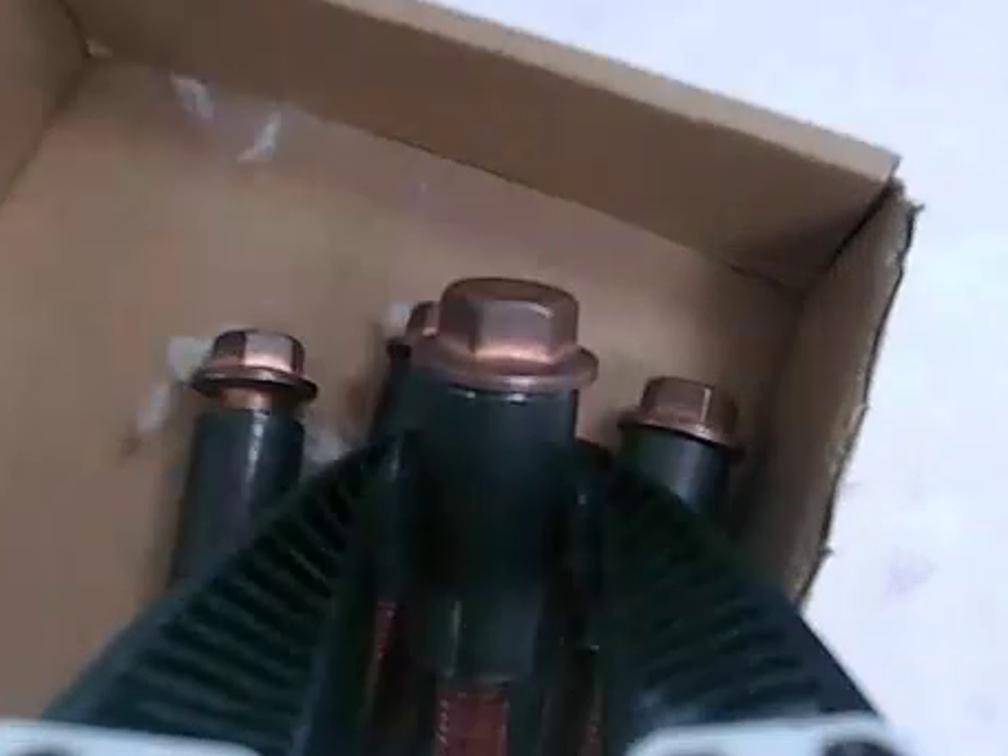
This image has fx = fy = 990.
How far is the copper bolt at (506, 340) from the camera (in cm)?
12.5
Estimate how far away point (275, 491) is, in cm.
16.1
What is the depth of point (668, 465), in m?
0.154
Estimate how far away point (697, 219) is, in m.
0.180
